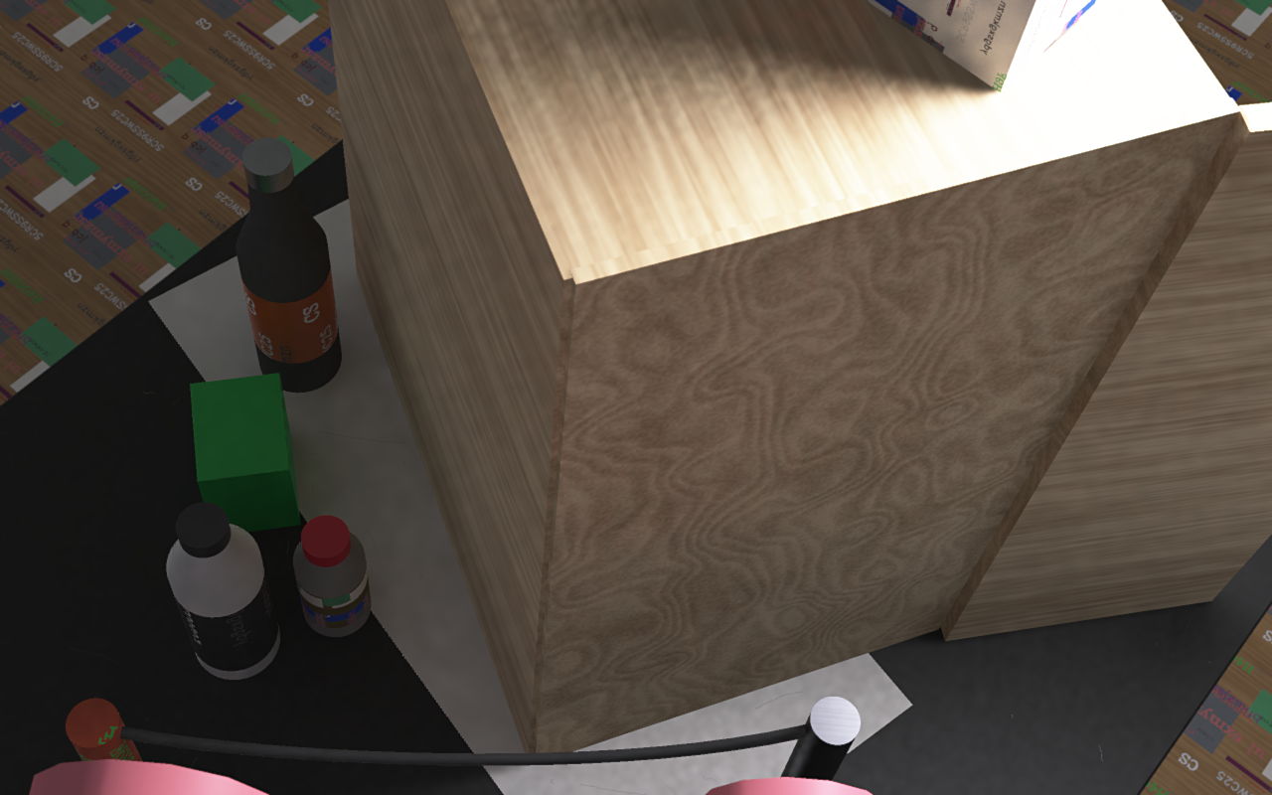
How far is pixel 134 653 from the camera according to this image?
1.11m

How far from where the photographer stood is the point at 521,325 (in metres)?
0.73

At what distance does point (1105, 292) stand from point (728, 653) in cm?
36.0

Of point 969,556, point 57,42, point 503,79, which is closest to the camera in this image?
point 503,79

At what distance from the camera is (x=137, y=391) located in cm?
121.0

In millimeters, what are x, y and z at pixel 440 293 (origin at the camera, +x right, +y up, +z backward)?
(-106, 57, -915)

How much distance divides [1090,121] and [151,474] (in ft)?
2.41

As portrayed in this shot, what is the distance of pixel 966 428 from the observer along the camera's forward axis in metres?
0.88

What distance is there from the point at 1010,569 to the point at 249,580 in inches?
18.60

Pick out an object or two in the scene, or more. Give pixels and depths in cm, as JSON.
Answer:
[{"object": "block", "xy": [245, 451], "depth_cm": 110.0}]

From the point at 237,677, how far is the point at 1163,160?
682 millimetres

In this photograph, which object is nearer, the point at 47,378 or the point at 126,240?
the point at 47,378

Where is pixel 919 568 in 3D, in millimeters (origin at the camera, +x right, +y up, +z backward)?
(176, -106, -1041)

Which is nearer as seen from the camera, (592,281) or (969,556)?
(592,281)

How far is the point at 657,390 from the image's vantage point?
0.72 meters

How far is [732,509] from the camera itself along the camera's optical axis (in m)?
0.86

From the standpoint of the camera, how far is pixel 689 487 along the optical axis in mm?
817

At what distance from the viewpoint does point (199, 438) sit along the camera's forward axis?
1.10m
